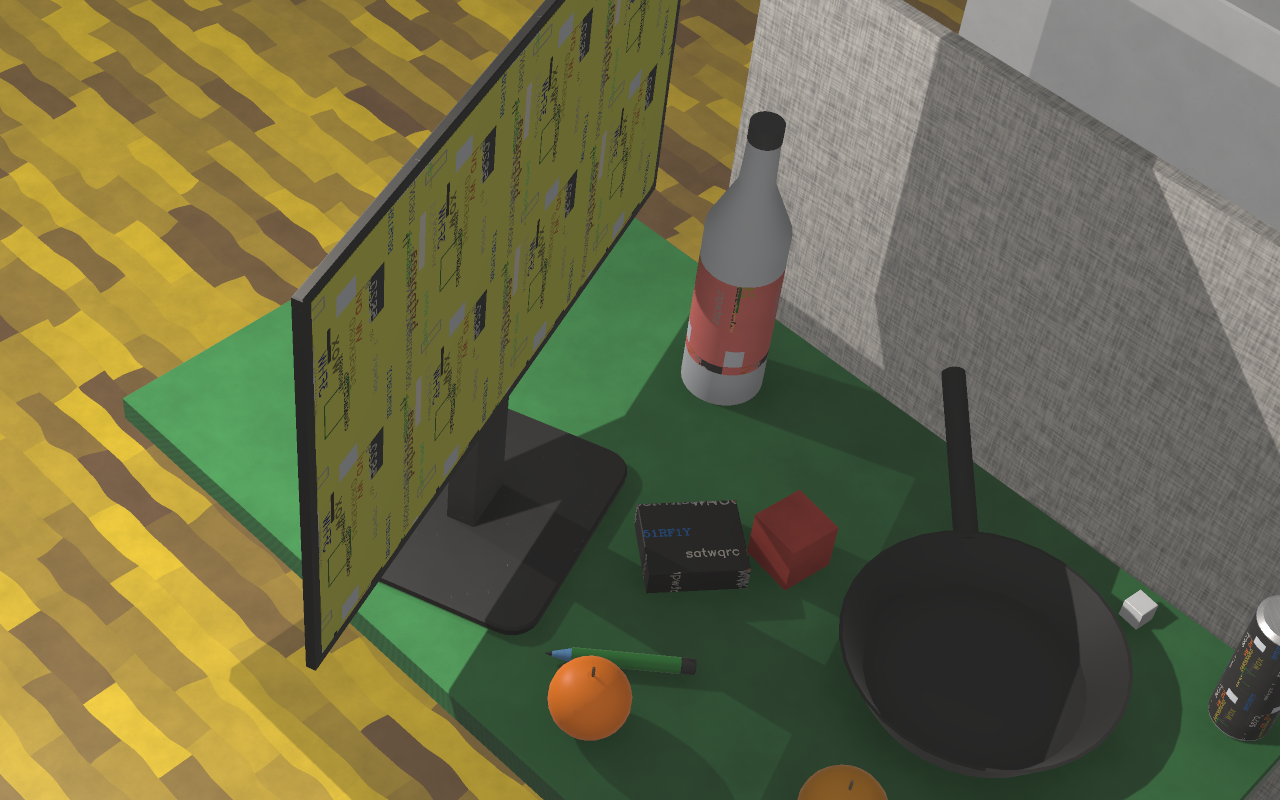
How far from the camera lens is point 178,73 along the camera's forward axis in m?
3.490

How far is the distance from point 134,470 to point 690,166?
109.9 centimetres

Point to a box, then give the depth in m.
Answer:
(691, 546), 1.709 m

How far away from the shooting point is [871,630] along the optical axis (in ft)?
5.566

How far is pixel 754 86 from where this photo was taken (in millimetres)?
2328

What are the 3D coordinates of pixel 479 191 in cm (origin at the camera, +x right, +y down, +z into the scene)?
(-10.9, -14.2, 139.0)

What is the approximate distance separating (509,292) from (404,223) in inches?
10.42

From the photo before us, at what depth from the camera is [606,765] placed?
5.207 feet

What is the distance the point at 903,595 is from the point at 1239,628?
652 millimetres

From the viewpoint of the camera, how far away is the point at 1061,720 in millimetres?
1653

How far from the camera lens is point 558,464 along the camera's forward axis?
1779 mm

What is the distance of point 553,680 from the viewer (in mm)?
1584

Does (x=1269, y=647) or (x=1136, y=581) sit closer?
(x=1269, y=647)

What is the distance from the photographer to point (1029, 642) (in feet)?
5.590

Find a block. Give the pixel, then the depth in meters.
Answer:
(1138,609), 1.718 meters

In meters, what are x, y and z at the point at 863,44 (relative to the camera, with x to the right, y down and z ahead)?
(0.238, -0.379, 2.172)

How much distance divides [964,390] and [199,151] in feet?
6.232

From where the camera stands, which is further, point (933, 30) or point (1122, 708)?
point (933, 30)

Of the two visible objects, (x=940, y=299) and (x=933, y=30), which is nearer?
(x=933, y=30)
